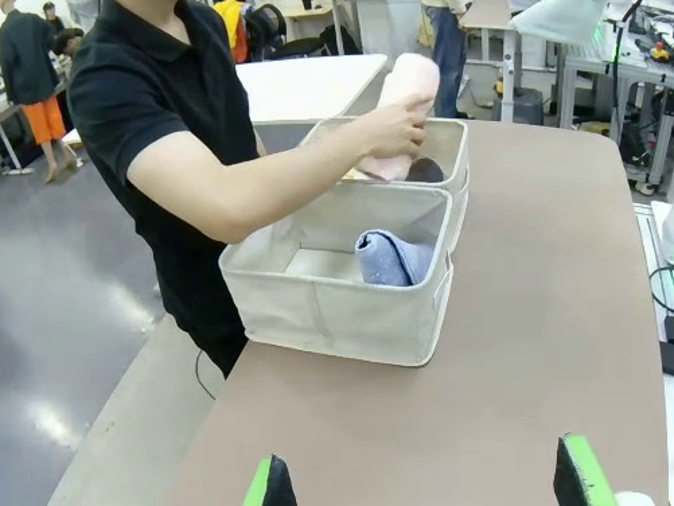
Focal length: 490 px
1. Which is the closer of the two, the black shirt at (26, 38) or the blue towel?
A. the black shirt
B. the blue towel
B.
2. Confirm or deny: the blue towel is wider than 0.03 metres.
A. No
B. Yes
B.
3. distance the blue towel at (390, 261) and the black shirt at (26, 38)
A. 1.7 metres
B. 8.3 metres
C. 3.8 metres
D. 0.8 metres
C.
